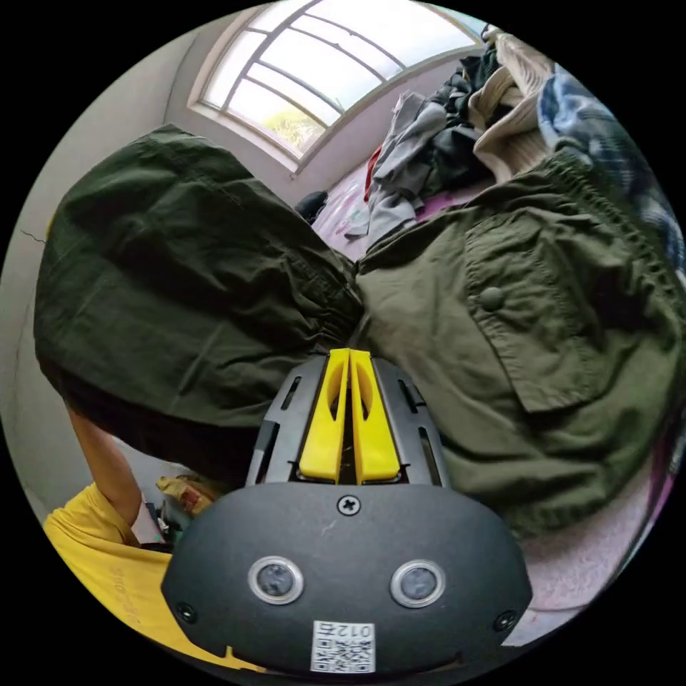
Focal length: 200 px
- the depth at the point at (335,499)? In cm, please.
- 4.4 cm
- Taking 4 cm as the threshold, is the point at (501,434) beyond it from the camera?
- Yes
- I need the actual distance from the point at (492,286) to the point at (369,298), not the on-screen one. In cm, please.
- 14.8 cm
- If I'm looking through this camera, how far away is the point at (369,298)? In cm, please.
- 25.5 cm
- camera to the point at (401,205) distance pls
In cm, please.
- 35.0 cm
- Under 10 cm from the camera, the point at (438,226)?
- No
